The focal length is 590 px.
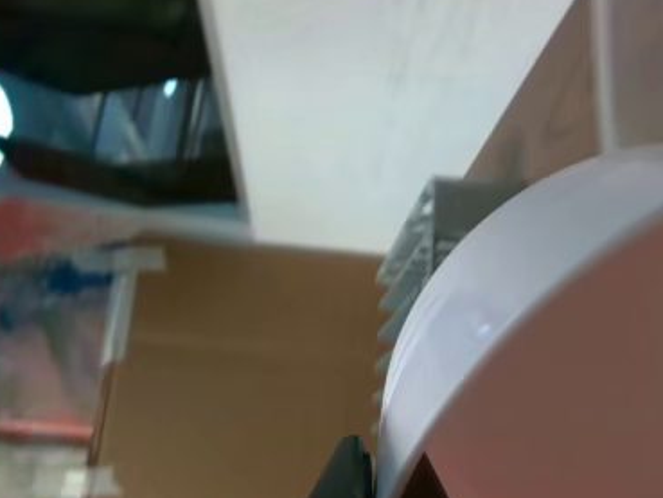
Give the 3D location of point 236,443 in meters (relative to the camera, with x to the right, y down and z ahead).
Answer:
(-0.185, 0.381, 1.146)

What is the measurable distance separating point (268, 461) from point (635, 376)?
3.635ft

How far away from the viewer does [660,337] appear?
4.28 inches

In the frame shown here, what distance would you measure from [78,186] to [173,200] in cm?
20.2

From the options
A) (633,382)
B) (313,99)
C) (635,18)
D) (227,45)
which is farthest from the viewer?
(313,99)

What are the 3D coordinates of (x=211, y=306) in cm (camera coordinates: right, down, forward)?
(-24.8, 12.1, 123.4)

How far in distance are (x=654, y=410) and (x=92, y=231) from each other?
4.258 ft

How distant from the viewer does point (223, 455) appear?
1140 millimetres

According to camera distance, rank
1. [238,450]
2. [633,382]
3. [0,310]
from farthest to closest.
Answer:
1. [0,310]
2. [238,450]
3. [633,382]

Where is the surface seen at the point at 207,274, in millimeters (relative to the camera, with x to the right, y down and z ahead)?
(-260, 54, 1257)

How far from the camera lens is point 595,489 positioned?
4.61 inches

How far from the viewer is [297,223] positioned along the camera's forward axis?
115.5 centimetres

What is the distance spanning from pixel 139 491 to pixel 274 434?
0.900 feet

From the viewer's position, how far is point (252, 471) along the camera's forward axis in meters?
1.13

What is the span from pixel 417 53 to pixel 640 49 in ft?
0.91

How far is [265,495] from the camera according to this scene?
1.11 meters

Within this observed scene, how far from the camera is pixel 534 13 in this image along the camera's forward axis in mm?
567

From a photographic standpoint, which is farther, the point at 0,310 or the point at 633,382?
the point at 0,310

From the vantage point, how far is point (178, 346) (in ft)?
3.97

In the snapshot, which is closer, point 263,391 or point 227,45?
point 227,45

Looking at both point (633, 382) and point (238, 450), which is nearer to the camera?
point (633, 382)

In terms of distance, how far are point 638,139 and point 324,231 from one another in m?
0.81

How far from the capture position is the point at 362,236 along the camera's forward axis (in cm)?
117.4
